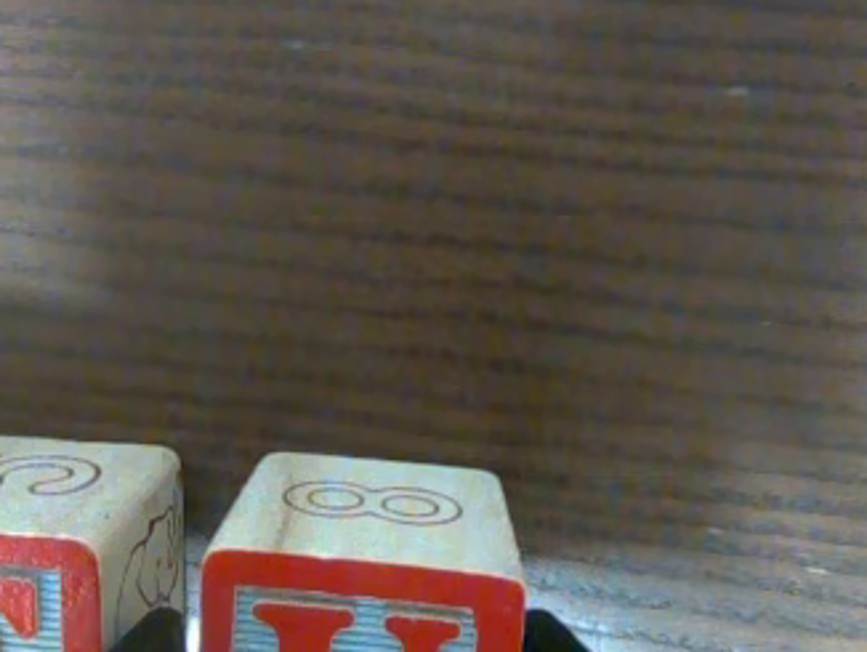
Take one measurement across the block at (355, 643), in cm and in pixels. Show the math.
Real size ≈ 2.9 cm
Edge pixels: (203, 640), (520, 648)
Apparent size = √((520 − 203)² + (648 − 640)²) = 317 px
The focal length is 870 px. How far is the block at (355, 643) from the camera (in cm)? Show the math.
Distance from the camera = focal length × real size / apparent size = 870 × 2.9 / 317 = 8.0 cm
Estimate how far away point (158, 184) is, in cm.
10.4
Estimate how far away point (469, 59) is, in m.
0.098
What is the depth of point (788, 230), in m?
0.098
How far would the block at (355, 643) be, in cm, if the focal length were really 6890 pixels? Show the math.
Distance from the camera = focal length × real size / apparent size = 6890 × 2.9 / 317 = 63.0 cm
